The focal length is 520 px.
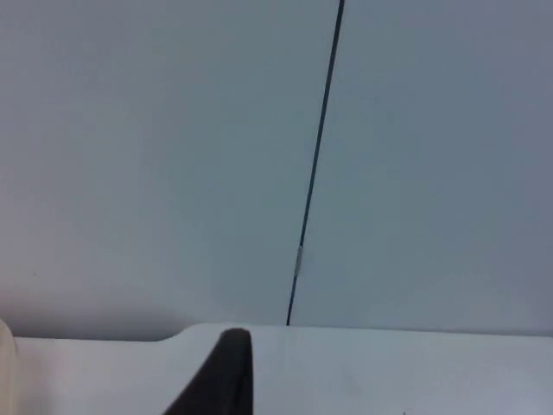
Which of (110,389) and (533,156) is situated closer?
(533,156)

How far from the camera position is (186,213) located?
20.74 inches

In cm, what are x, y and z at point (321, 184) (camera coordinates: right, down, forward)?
(4.4, -3.6, 50.2)

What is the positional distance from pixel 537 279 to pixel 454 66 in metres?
0.314

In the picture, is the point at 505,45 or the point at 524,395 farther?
the point at 524,395

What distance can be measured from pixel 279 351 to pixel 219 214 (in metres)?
0.208

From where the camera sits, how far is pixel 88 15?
1.269ft

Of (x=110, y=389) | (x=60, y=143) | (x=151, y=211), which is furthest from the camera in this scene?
(x=110, y=389)

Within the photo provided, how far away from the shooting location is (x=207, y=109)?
0.442 m

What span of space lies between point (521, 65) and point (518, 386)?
0.394 metres

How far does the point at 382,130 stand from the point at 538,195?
18.3 cm

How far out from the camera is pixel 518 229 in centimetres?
55.4

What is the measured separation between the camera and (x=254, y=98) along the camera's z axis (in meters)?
0.435

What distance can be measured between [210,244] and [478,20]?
0.324 metres

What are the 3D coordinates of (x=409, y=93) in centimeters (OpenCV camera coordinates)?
(11.0, -10.6, 43.6)

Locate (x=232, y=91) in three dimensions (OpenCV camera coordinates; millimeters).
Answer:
(-36, -107, 430)

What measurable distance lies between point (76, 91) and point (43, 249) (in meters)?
0.205

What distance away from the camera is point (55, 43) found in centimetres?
40.1

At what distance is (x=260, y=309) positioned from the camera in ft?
2.103

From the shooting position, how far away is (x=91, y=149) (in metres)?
0.470

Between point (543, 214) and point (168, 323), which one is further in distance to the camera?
point (168, 323)

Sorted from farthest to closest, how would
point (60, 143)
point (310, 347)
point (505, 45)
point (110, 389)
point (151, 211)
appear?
point (310, 347) → point (110, 389) → point (151, 211) → point (60, 143) → point (505, 45)

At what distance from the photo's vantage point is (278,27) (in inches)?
15.52
